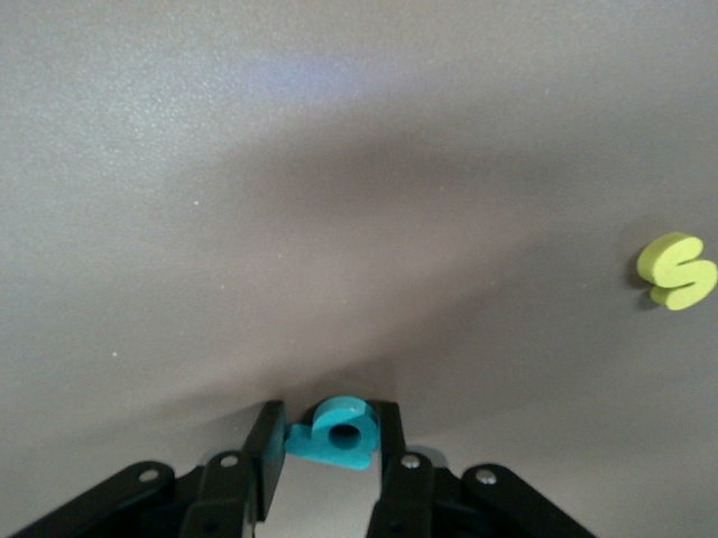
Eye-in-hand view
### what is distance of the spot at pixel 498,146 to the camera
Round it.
14 cm

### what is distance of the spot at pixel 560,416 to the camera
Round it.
17 cm

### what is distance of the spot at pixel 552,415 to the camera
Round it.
17 cm

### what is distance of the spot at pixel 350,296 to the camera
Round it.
15 cm

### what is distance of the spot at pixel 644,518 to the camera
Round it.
18 cm

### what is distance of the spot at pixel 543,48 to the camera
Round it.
13 cm

